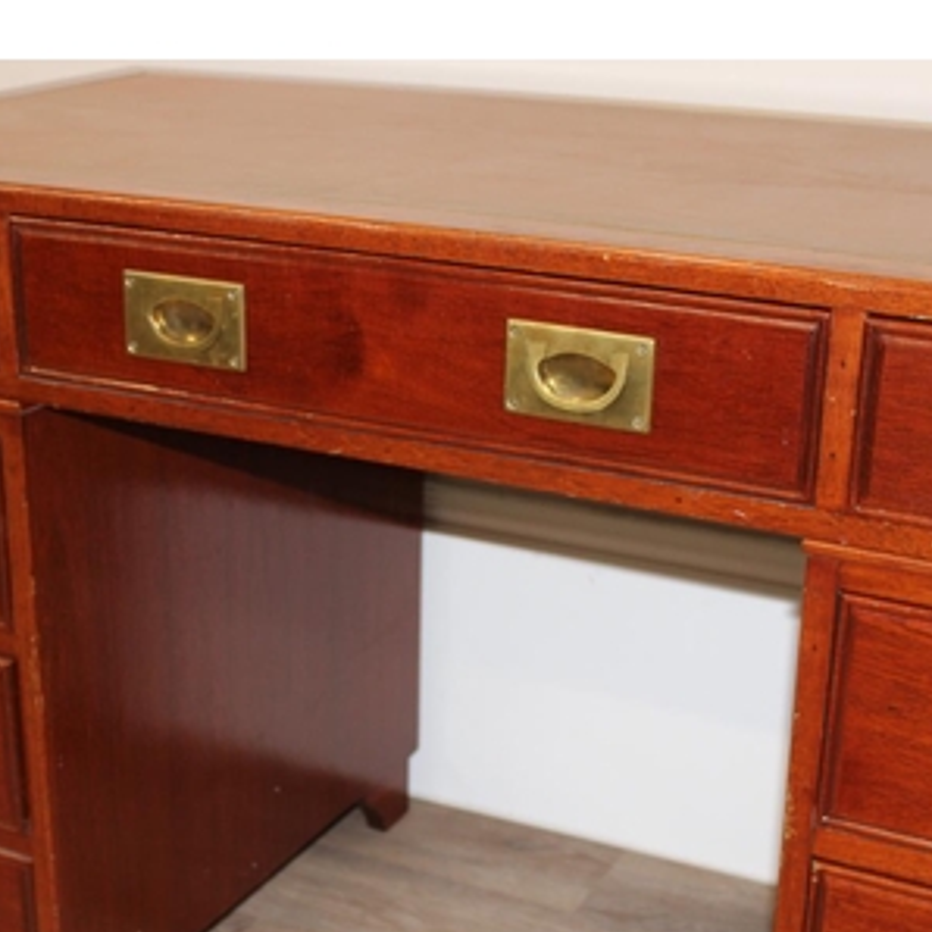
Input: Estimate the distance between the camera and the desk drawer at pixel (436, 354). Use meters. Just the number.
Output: 1.64
